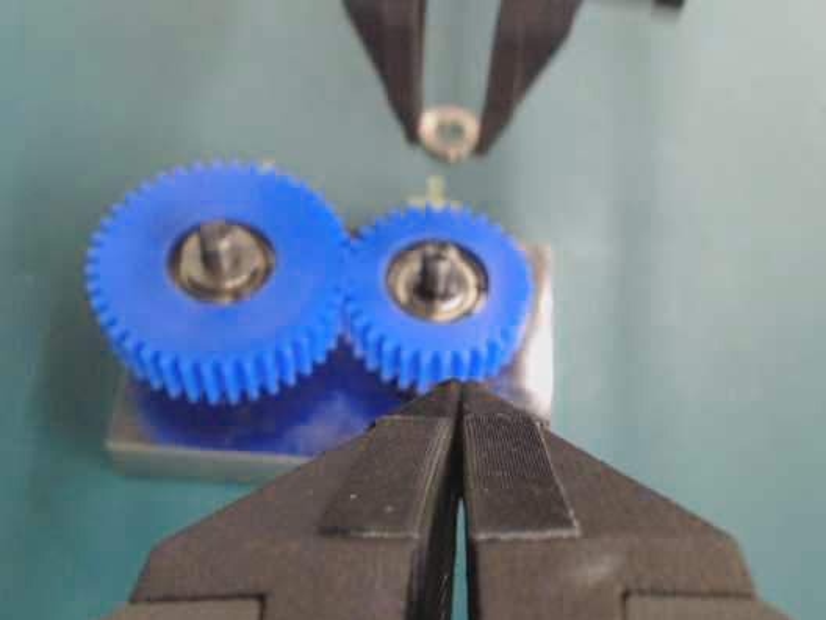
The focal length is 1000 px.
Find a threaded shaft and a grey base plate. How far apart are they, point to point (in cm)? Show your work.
Threaded shaft: pixel (221, 246), depth ≈ 30.0 cm
Grey base plate: pixel (172, 446), depth ≈ 31.9 cm
Offset in the image plane ≈ 6.5 cm
Depth offset = 31.9 − 30.0 = 1.9 cm
Total distance = √(offset in the image plane² + depth offset²) = √(6.5² + 1.9²) = 6.8 cm
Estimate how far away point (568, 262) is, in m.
0.395
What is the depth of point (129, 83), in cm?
42.0
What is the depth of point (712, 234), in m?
0.408
